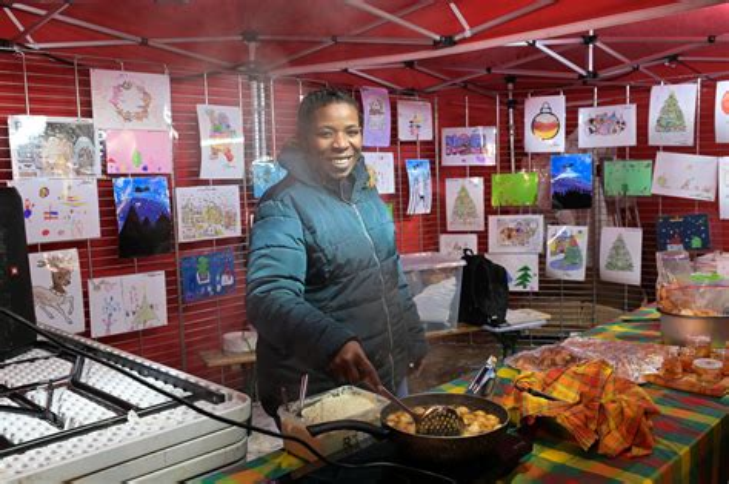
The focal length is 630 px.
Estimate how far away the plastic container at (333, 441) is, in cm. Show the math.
Edge pixels: (282, 432), (386, 399)
Physical span ≈ 17.6 cm
Span in pixels = √((386 − 282)² + (432 − 399)²) = 109 px
Distance = focal length × physical span ÷ span in pixels = 630 × 17.6 ÷ 109 = 101.7 cm
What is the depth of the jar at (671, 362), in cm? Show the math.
Edge pixels: (678, 347), (669, 378)
Physical span ≈ 7.3 cm
Span in pixels = √((678 − 669)² + (378 − 347)²) = 32 px
Distance = focal length × physical span ÷ span in pixels = 630 × 7.3 ÷ 32 = 143.7 cm
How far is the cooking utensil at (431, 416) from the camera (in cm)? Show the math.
Edge pixels: (381, 393), (462, 418)
Physical span ≈ 12.8 cm
Span in pixels = √((462 − 381)² + (418 − 393)²) = 85 px
Distance = focal length × physical span ÷ span in pixels = 630 × 12.8 ÷ 85 = 94.9 cm
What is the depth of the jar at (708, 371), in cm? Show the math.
Edge pixels: (693, 365), (723, 365)
Physical span ≈ 6.6 cm
Span in pixels = 723 − 693 = 30 px
Distance = focal length × physical span ÷ span in pixels = 630 × 6.6 ÷ 30 = 138.6 cm
